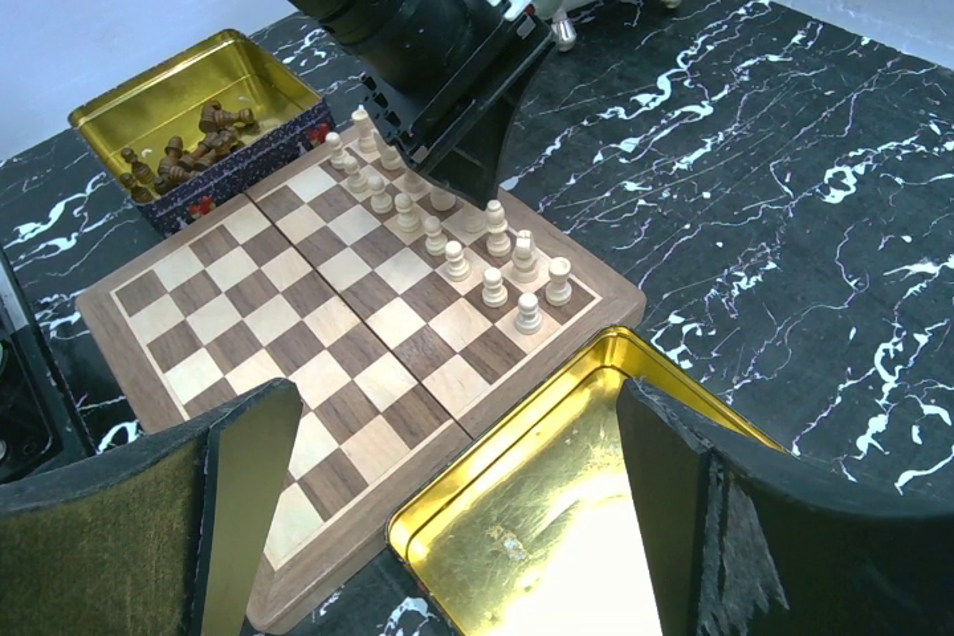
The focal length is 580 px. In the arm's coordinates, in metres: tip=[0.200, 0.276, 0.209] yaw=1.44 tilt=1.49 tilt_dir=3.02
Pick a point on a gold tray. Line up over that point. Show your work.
Gold tray: pixel (517, 542)
Where the gripper would land: (512, 562)
Gap right in the picture ~ 0.003 m
Gap up in the picture ~ 0.010 m
Picture right, in the arm's axes = (cos(yaw), sin(yaw)) = (cos(1.44), sin(1.44)) = (0.130, 0.991)
Picture up, in the arm's axes = (-sin(yaw), cos(yaw)) = (-0.991, 0.130)
Move = gap right * picture right + gap up * picture up = 0.003 * (0.130, 0.991) + 0.010 * (-0.991, 0.130) = (-0.010, 0.004) m
Goal = tip + move = (0.200, 0.276) + (-0.010, 0.004) = (0.190, 0.280) m
Distance to move = sqrt((-0.010)**2 + 0.004**2) = 0.011 m
Lined up already (within 0.02 m)? 0.011 < 0.02, so yes
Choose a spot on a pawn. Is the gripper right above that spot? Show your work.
Pawn: pixel (435, 237)
Where the gripper would land: (512, 562)
Gap right in the picture ~ -0.042 m
Gap up in the picture ~ 0.202 m
Picture right, in the arm's axes = (cos(yaw), sin(yaw)) = (cos(1.44), sin(1.44)) = (0.130, 0.991)
Picture up, in the arm's axes = (-sin(yaw), cos(yaw)) = (-0.991, 0.130)
Move = gap right * picture right + gap up * picture up = -0.042 * (0.130, 0.991) + 0.202 * (-0.991, 0.130) = (-0.206, -0.015) m
Goal = tip + move = (0.200, 0.276) + (-0.206, -0.015) = (-0.006, 0.261) m
Distance to move = sqrt((-0.206)**2 + (-0.015)**2) = 0.207 m
Lined up (within 0.02 m)? 0.207 >= 0.02, so no
